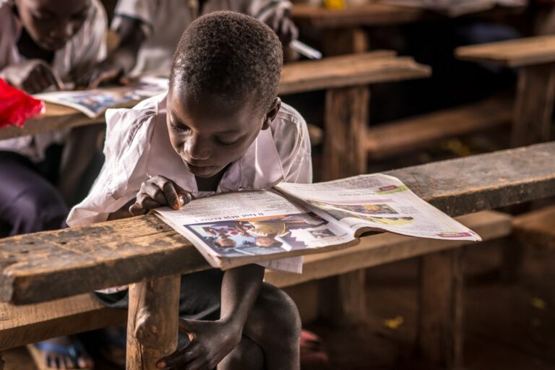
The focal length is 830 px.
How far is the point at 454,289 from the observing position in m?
2.92

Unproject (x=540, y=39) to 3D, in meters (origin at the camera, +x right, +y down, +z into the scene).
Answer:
(1.23, -0.68, 3.87)

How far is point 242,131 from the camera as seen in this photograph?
5.29ft

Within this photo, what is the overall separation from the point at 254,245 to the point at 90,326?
2.31 feet

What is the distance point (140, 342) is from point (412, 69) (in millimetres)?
1843

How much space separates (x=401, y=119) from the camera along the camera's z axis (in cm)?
501

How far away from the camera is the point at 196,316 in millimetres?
1882

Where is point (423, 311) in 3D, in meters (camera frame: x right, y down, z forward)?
(0.53, 0.46, 3.00)

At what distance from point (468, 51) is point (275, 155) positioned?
1.89m

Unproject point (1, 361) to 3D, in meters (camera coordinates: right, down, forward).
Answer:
(-0.62, 0.40, 1.86)

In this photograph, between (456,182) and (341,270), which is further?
(341,270)

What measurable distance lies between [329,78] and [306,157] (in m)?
1.02

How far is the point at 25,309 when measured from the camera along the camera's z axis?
6.17 ft

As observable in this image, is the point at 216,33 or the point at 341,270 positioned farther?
the point at 341,270

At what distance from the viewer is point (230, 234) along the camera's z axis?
149 cm

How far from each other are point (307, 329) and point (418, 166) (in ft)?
4.44

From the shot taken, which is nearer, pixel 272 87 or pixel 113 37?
pixel 272 87

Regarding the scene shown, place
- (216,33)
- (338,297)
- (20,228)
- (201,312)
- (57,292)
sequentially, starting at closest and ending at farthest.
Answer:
(57,292) → (216,33) → (201,312) → (20,228) → (338,297)

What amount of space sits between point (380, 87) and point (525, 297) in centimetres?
186

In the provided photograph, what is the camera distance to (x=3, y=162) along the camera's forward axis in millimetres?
2617

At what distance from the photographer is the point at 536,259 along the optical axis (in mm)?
3910

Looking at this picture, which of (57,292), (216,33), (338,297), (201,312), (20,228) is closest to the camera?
(57,292)

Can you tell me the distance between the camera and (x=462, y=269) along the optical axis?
2918mm
